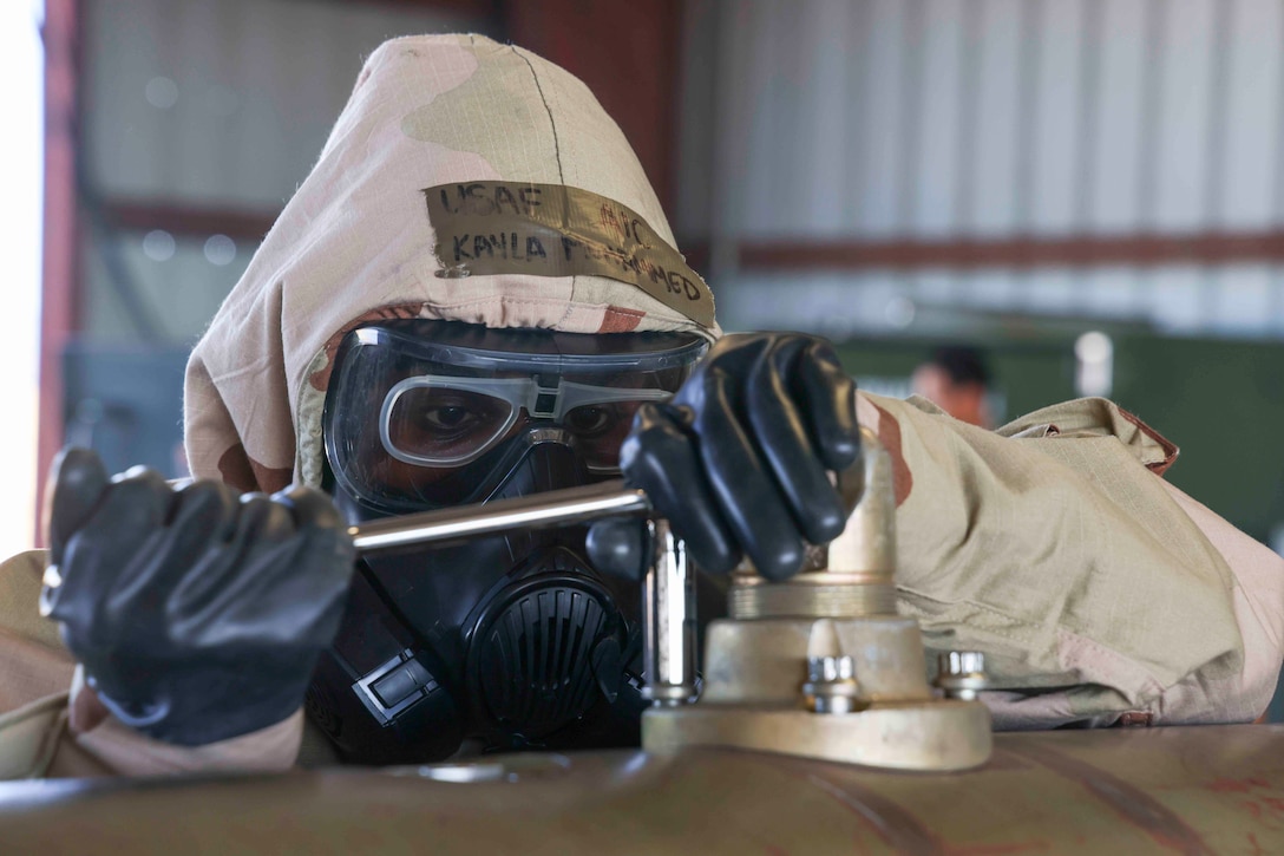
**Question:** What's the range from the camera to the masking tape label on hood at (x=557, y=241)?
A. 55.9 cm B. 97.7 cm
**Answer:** B

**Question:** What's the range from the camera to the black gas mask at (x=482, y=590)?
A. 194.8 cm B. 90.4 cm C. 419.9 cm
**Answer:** B

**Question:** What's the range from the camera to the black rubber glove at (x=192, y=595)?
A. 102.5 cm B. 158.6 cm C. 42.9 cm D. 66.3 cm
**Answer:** D

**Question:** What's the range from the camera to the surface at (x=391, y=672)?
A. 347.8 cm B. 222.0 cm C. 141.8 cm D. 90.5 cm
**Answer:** D

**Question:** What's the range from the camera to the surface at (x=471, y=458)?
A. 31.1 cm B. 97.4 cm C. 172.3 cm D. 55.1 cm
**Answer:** B

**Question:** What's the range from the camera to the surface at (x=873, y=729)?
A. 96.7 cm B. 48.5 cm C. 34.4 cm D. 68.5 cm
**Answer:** D

